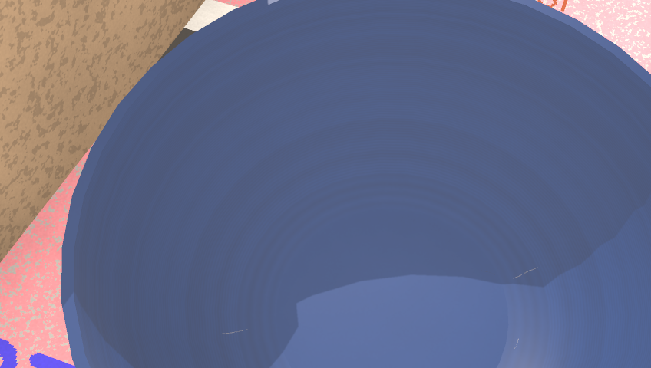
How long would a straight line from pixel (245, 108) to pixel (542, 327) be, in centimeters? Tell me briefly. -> Estimated: 11 cm.
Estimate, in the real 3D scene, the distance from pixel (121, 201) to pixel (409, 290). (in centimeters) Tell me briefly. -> About 9 cm, straight-line.
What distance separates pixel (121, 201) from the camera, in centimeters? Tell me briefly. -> Around 25 cm.
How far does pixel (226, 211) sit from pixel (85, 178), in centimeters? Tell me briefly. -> About 5 cm, straight-line.
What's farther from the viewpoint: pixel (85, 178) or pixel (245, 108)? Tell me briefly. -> Pixel (245, 108).
